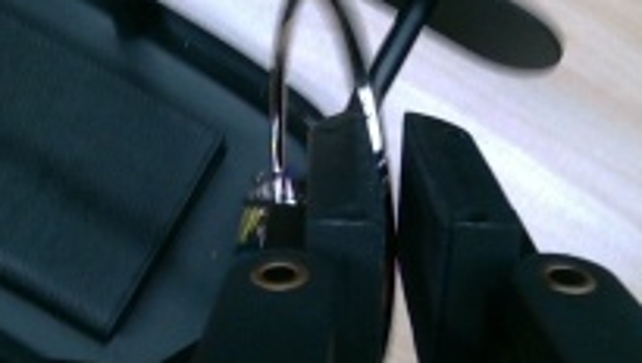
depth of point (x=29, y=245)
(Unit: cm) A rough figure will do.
Approximately 28 cm.
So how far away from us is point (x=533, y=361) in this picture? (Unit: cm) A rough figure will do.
Approximately 7 cm.
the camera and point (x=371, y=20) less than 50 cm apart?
Yes.
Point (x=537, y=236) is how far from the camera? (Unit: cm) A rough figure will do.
Approximately 31 cm.
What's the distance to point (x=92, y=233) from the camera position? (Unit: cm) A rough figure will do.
Approximately 29 cm.
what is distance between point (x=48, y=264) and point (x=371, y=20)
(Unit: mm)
Approximately 177 mm.
